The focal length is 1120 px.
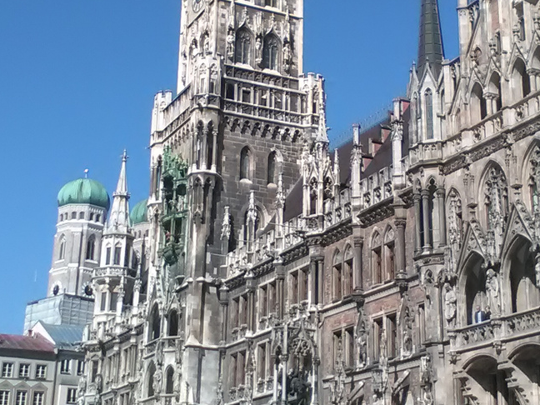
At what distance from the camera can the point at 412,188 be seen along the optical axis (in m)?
41.9

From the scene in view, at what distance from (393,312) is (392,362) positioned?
2.08 m

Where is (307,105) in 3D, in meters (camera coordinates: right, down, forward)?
(2.28, -5.83, 66.85)

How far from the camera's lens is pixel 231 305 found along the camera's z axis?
2371 inches

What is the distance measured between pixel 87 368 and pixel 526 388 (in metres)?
48.0

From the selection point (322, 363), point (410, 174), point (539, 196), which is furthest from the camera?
point (322, 363)

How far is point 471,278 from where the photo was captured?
3849 cm

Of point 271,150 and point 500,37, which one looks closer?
point 500,37

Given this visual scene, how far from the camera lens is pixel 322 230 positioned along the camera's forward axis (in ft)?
166

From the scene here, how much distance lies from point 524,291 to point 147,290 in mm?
34370

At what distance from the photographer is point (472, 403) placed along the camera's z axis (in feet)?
121

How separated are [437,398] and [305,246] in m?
15.2

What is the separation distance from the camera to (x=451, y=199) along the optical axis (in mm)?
39686

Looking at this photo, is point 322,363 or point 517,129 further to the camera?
point 322,363

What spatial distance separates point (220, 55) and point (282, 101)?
15.0 ft

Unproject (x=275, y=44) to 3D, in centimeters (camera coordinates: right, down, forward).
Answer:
(33, -977, 6874)

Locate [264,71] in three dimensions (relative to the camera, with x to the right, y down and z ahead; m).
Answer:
(-0.33, -7.88, 66.75)

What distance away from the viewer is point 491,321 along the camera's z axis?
35554 mm

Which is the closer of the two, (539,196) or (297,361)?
(539,196)

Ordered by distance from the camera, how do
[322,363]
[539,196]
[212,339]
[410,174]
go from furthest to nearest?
[212,339], [322,363], [410,174], [539,196]

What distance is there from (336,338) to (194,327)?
521 inches

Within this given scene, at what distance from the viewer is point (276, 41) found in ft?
225

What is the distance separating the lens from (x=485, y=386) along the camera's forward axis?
122 ft
